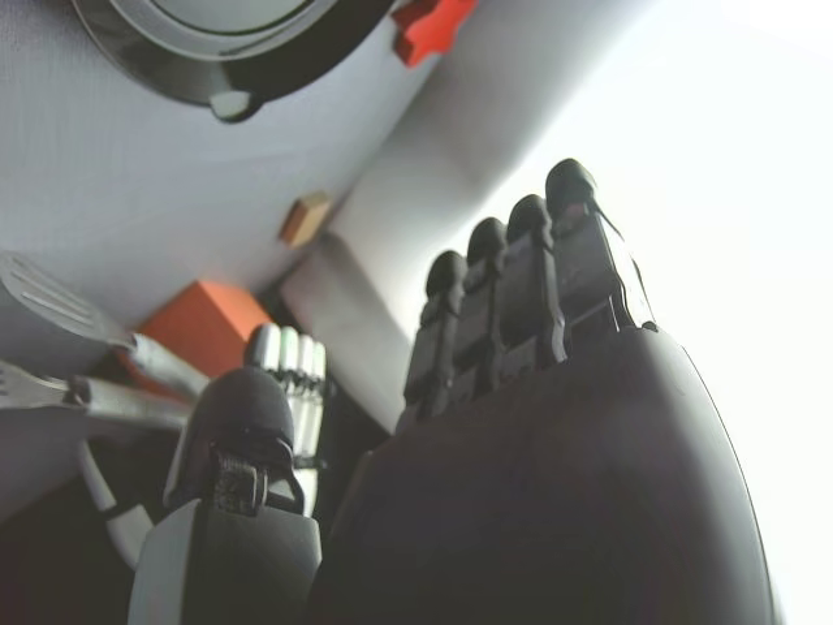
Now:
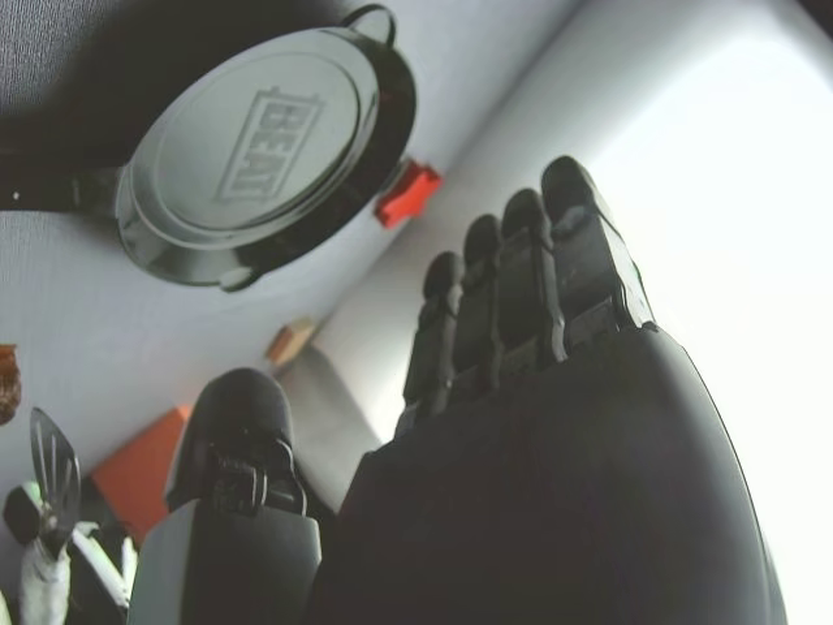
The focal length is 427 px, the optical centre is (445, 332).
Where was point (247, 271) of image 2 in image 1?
[245, 97]
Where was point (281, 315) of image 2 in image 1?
[293, 185]
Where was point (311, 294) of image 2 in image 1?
[325, 160]
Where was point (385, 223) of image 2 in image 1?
[408, 60]
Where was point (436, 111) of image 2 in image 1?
out of view
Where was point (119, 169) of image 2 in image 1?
out of view
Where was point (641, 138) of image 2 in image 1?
out of view
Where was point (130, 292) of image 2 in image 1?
[110, 115]
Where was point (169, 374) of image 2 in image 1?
[177, 243]
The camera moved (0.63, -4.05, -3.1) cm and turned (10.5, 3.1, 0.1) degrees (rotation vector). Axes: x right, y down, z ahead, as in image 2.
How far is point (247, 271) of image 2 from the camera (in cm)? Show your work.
Same point in image 1: (245, 97)
Lens distortion: small
With the camera's turn undone = (245, 97) rotated by (-10.5, -3.1, -0.1) degrees = (233, 186)
Parallax in y = 186 − 271 = -85 px
Pixels from centre = 186 − 332 = -146 px
Depth = (focal length × move down − pixels from centre × move ahead) / parallax = (427 × (-4.05) − (-146) × (-3.1)) / (-85) = (-1729.35 − 452.6) / (-85) = -2181.95 / (-85) = 25.7 cm
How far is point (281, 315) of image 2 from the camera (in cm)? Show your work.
Same point in image 1: (293, 185)
Lens distortion: small
With the camera's turn undone = (293, 185) rotated by (-10.5, -3.1, -0.1) degrees = (274, 266)
Parallax in y = 266 − 315 = -49 px
Pixels from centre = 266 − 332 = -66 px
Depth = (focal length × move down − pixels from centre × move ahead) / parallax = (427 × (-4.05) − (-66) × (-3.1)) / (-49) = (-1729.35 − 204.6) / (-49) = -1933.95 / (-49) = 39.5 cm
